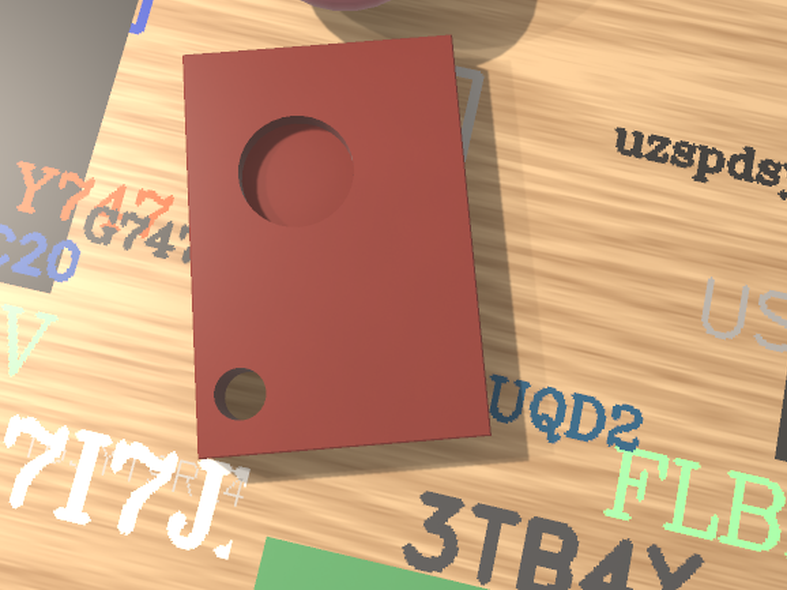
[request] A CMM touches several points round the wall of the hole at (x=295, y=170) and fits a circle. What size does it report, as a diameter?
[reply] 3.8cm
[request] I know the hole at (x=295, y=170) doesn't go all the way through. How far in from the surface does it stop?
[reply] 0.8cm
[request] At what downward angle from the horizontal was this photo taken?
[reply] 81°
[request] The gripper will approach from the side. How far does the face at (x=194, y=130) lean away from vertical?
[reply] 89°
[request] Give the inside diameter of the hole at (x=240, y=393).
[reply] 1.6cm
